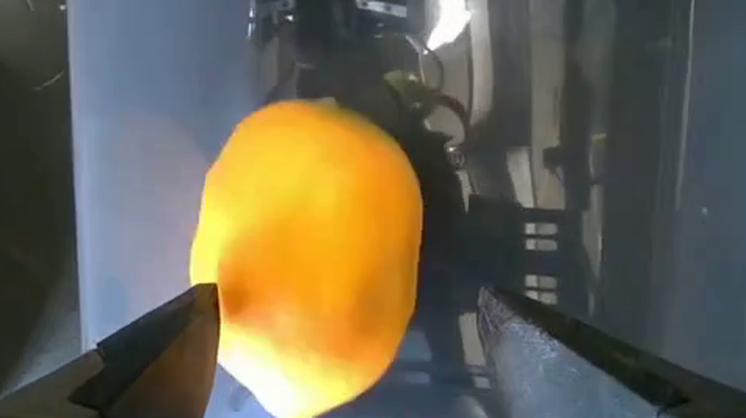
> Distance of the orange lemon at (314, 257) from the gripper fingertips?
1.8 centimetres.
